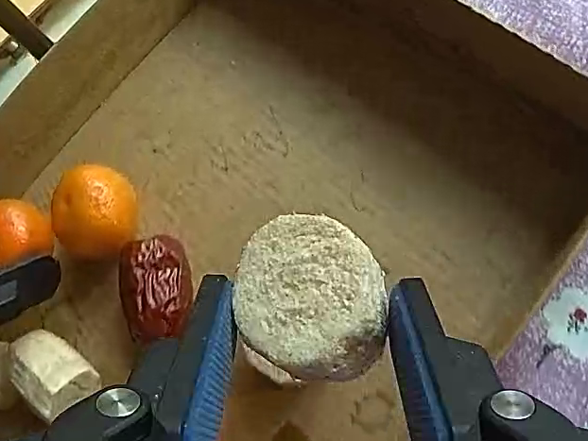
Q1. Can you tell how far the beige round slice at pixel (313, 297) is from the camera?
A1. around 11.1 cm

Q2. How far should the jaws open to grab the beige round slice at pixel (313, 297)?
A2. around 3.1 cm

Q3. Estimate, in the real 3D scene, the distance from the small orange at pixel (92, 199) to the wrinkled red date at pixel (155, 280).
A3. around 4.0 cm

